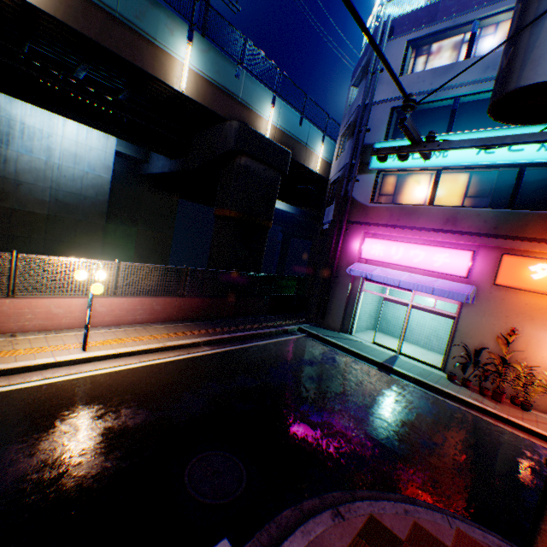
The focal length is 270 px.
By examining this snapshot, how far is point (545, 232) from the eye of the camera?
30.7 ft

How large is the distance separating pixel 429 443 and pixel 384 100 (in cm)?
1443

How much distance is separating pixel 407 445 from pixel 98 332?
924cm

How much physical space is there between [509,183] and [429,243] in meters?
3.45

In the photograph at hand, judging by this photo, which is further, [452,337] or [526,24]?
[452,337]

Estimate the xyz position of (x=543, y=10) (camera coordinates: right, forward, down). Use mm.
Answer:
(2328, 2361, -2269)

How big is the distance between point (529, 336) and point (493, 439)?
4.41 metres

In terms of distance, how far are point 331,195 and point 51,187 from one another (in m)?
16.8

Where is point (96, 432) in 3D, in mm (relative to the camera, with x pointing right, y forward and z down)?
(-3275, 5051, 2928)

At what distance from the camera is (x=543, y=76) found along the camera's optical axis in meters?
2.33

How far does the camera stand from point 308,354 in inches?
433

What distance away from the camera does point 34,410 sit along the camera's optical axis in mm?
5266

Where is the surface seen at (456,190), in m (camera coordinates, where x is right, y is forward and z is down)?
(7.84, 11.70, -3.56)

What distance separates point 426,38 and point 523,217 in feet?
30.5

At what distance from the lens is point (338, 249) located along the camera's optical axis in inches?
561

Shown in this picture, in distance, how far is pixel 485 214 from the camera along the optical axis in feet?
34.4

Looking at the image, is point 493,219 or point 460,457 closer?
point 460,457

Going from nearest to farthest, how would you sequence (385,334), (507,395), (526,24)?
(526,24), (507,395), (385,334)

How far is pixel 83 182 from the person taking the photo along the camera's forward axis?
668 inches

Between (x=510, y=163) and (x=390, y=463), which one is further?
(x=510, y=163)

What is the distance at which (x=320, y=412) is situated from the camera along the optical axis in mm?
7125

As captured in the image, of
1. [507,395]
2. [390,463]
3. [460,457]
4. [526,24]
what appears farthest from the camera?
[507,395]

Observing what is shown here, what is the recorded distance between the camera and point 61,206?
648 inches
